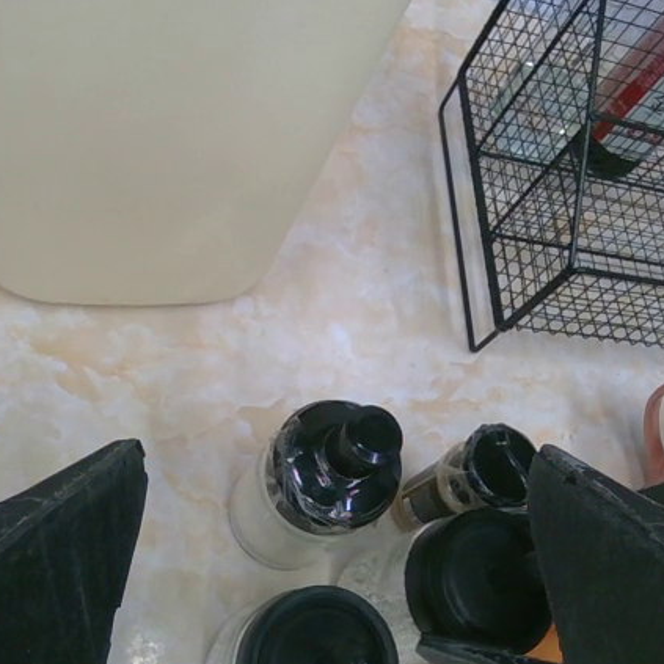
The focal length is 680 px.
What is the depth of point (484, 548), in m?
0.284
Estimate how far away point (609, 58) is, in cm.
42.7
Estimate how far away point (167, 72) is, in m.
0.230
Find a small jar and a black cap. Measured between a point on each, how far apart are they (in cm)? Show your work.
Small jar: pixel (316, 490), depth ≈ 28.2 cm
Black cap: pixel (316, 663), depth ≈ 25.5 cm
Gap in the image plane ≈ 6.1 cm
Depth gap = 28.2 − 25.5 = 2.7 cm
Total distance = √(gap in the image plane² + depth gap²) = √(6.1² + 2.7²) = 6.7 cm
